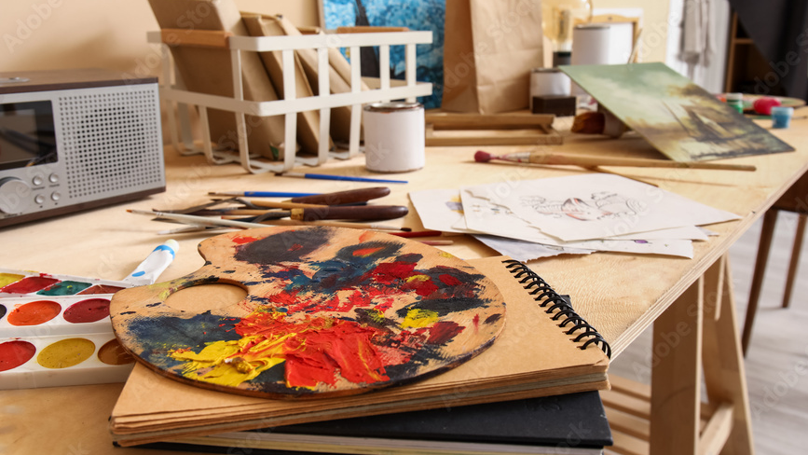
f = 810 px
Find out if the brown paper bag @ (491, 28) is farther than 600 millimeters from the camera

Yes

The black hardcover book @ (438, 435) to the brown paper bag @ (491, 28), how far? No need to be exact.

972 millimeters

Give me the range from the camera to the paint smeared palette @ (312, 313). No need to be exact.

525 millimeters

For the spot at (139, 149) and the black hardcover book, whose distance to the camera is larger?

The spot at (139, 149)

Give me the depth of the paintbrush @ (602, 162). No need to be exact.

945 millimeters

Using depth, how far is the spiral notebook @ (486, 377) from the blue pen @ (340, 177)? No need to be exact.

511 millimeters

